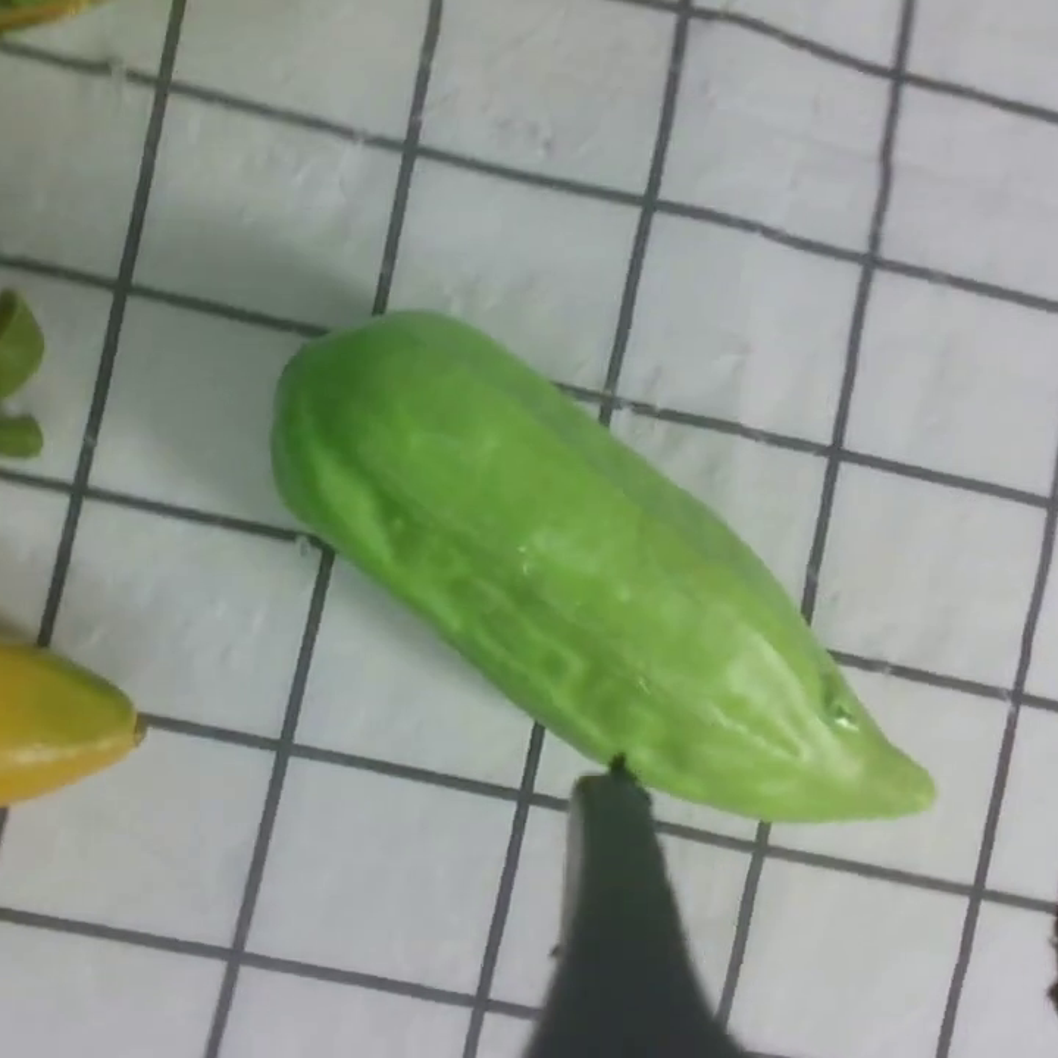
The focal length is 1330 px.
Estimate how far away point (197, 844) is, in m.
0.249
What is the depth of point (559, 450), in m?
0.215
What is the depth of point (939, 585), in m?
0.271
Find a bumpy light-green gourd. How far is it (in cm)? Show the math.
Location: (569, 567)
Opposite edges: (295, 354), (879, 819)
Size in pixels = √((879 - 295)² + (819 - 354)²) = 747 px
Actual size ≈ 12.7 cm
Depth = focal length · actual size / size in pixels = 1330 · 12.7 / 747 = 22.6 cm
